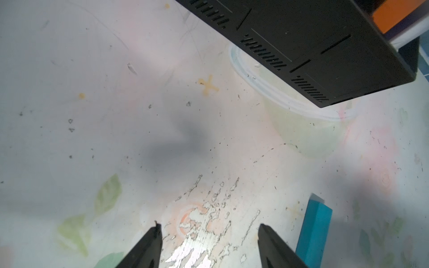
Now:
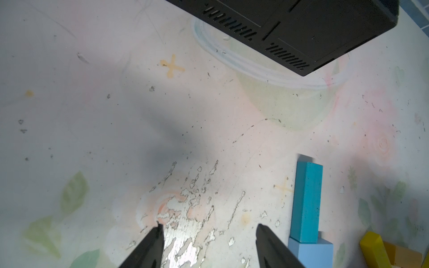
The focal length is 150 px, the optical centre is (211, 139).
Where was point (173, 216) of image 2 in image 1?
[194, 227]
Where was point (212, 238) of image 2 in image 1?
[226, 252]
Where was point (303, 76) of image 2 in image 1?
[320, 107]
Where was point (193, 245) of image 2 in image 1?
[208, 258]
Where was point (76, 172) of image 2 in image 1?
[112, 174]
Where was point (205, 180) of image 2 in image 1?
[225, 195]
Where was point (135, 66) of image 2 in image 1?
[176, 81]
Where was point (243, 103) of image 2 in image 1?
[266, 126]
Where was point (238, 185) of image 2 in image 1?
[255, 203]
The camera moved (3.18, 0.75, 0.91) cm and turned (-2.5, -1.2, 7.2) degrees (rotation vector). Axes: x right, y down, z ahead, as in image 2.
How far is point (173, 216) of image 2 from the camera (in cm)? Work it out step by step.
Same point in image 1: (194, 227)
Lens distortion: small, but non-square pixels can throw off triangulation
Depth by eye ≈ 14.3 cm
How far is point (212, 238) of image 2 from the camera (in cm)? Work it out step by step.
Same point in image 1: (226, 252)
Lens distortion: small, but non-square pixels can throw off triangulation
Depth by eye ≈ 15.4 cm
